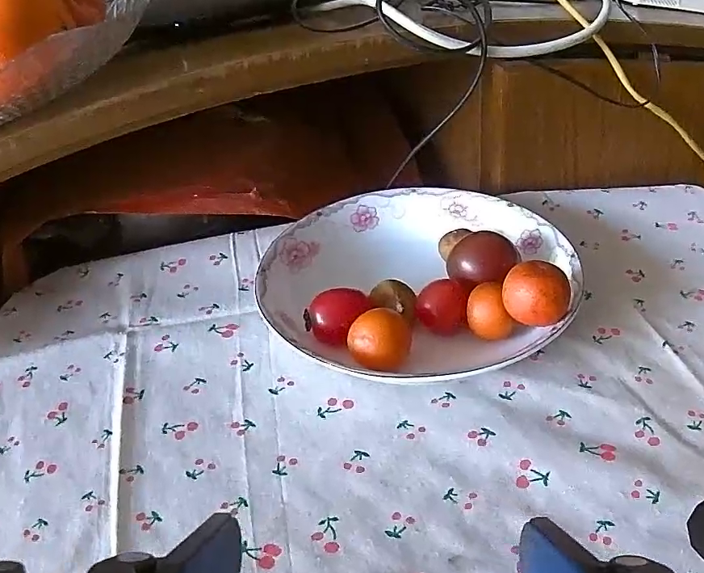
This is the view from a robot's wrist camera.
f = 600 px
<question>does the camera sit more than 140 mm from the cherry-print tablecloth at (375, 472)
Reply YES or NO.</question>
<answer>YES.</answer>
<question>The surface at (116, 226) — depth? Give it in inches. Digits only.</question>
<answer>16.9</answer>
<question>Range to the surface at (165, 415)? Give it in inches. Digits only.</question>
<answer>11.6</answer>
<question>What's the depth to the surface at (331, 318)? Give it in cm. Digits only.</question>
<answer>30.2</answer>
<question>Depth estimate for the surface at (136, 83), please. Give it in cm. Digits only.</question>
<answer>32.4</answer>
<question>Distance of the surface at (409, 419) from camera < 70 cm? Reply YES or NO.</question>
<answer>YES.</answer>
